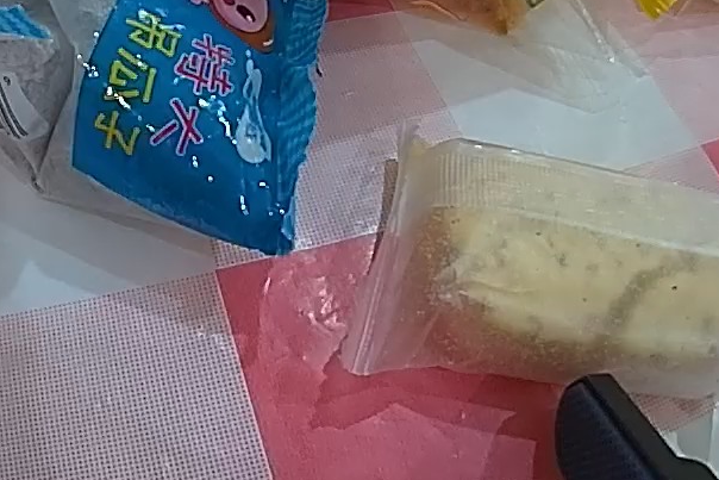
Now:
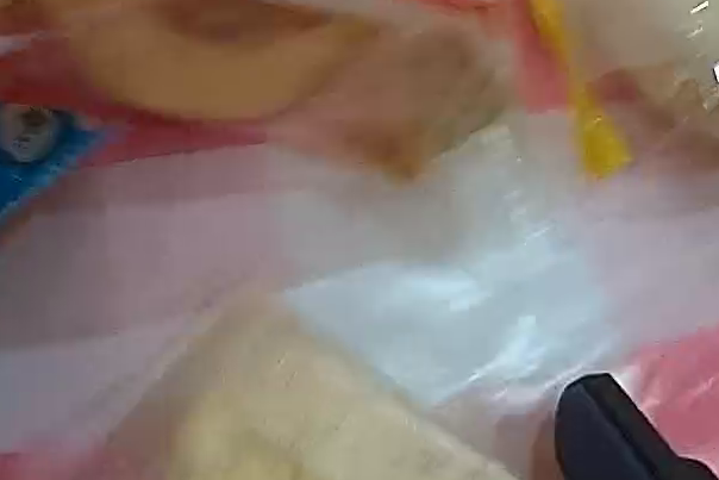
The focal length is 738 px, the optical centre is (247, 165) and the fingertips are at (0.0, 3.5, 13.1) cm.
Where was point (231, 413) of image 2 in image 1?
[476, 204]
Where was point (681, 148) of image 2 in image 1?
[700, 9]
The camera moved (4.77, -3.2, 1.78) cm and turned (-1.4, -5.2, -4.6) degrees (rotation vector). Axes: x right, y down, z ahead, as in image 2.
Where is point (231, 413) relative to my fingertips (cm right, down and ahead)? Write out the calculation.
In image 1: (476, 204)
Lens distortion: small
Without the rotation = (476, 204) rotated by (1.4, 5.2, 4.6) degrees = (548, 208)
Shift in x = 548 − 231 = 317 px
Pixels from centre = 548 − 247 = 301 px
Depth = (focal length × move right − pixels from centre × move ahead) ÷ shift = (738 × 4.77 − 301 × 1.78) ÷ 317 = (3520.26 − 535.78) ÷ 317 = 2984.48 ÷ 317 = 9.4 cm
Right of the camera = (x − centre x) × depth ÷ focal length = (231 − 247) × 9.4 ÷ 738 = -0.2 cm
Down from the camera = (y − centre y) × depth ÷ focal length = (413 − 165) × 9.4 ÷ 738 = 3.2 cm
From the fingertips = (right, down, depth) − fingertips = (-0.2, 3.2, 9.4) − (0.0, 3.5, 13.1) = (-0.2, -0.3, -3.7) cm
Between the fingers? maybe
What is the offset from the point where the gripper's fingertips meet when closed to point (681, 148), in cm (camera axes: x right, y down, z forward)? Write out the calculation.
In image 1: (700, 9)
Lens distortion: too large to triangulate
Estimated depth ≈ 14.1 cm
Right of the camera ≈ 9.5 cm
Down from the camera ≈ -0.4 cm
From the fingertips = (right, down, depth) − fingertips = (9.5, -0.4, 14.1) − (0.0, 3.5, 13.1) = (9.5, -3.9, 1.0) cm
Between the fingers? no
